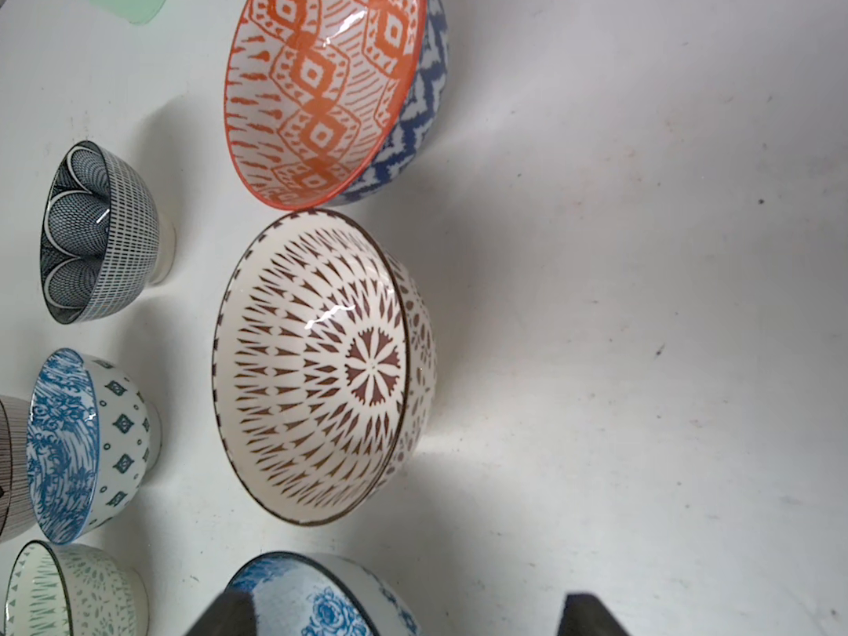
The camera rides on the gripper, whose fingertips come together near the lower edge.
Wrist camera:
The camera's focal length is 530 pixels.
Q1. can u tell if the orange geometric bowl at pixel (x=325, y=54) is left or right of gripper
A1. left

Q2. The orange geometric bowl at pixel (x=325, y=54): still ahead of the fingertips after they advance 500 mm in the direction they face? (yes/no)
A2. no

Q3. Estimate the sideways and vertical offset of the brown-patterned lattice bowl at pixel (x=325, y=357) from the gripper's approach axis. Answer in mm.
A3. 34 mm to the left and 39 mm down

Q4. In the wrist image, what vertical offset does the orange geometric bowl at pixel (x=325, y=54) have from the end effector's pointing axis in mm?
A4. 81 mm up

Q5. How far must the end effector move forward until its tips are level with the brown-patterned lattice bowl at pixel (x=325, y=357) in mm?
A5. approximately 156 mm

